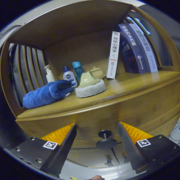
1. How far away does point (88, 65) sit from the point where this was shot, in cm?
47.6 cm
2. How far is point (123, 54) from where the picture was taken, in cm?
36.2 cm
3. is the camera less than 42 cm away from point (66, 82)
Yep
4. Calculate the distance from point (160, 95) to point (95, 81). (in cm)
15.1 cm
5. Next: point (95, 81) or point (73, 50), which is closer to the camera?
Point (95, 81)
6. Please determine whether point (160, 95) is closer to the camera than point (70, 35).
Yep
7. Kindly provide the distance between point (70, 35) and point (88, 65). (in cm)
27.3 cm
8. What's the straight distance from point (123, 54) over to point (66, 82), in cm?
32.1 cm
